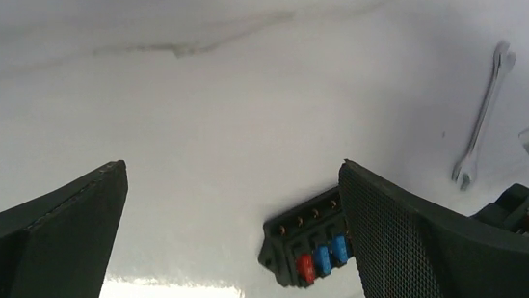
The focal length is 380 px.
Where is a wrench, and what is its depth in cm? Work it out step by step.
Pixel: (464, 172)
Endpoints: (460, 187), (508, 43)
Size in the image = √((508 - 460)² + (187 - 43)²) = 152 px
Physical size ≈ 16.0 cm
Depth = focal length × physical size / size in the image = 380 × 16.0 / 152 = 40.0 cm
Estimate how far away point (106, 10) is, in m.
0.219
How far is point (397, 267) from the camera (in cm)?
9.8
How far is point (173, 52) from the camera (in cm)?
23.8
